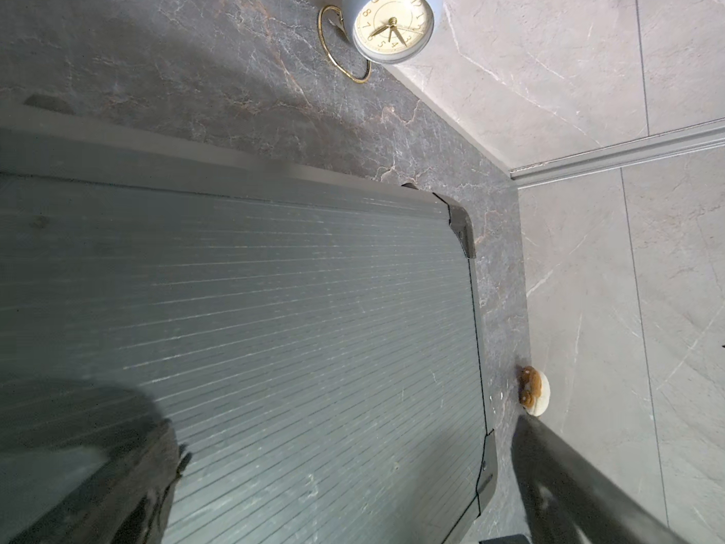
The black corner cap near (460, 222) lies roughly 0.195m from the fingertips.
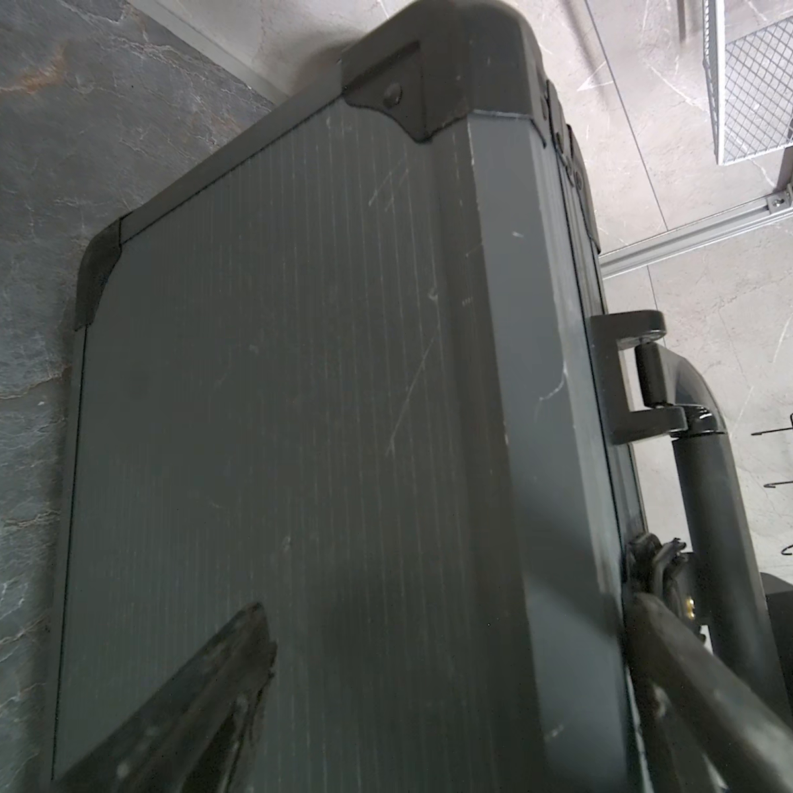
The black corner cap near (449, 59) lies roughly 0.126m from the fingertips.
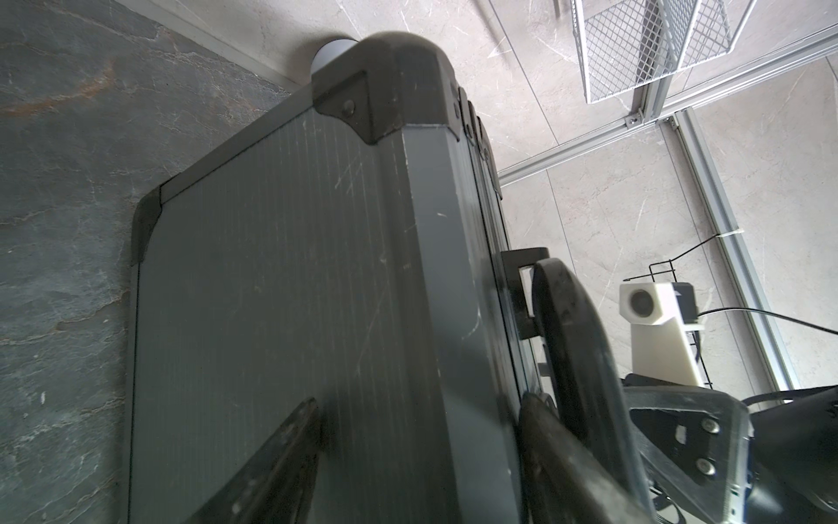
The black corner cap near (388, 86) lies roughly 0.101m from the fingertips.
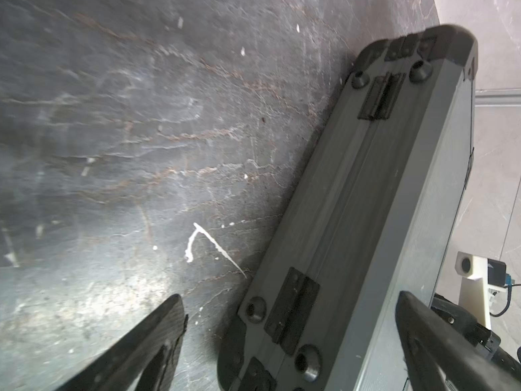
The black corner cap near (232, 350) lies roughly 0.100m from the fingertips.
